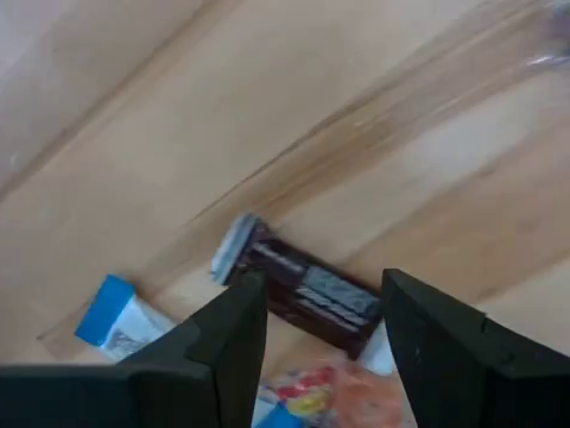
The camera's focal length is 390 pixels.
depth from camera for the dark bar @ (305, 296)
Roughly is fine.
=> Roughly 139 mm
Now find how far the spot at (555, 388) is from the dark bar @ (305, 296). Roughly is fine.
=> Roughly 98 mm
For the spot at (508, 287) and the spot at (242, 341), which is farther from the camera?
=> The spot at (508, 287)
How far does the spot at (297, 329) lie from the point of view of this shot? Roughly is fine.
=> Roughly 150 mm
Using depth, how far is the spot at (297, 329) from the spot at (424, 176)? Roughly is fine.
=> Roughly 75 mm
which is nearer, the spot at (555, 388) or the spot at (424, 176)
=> The spot at (555, 388)
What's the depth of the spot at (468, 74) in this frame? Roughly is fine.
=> Roughly 121 mm
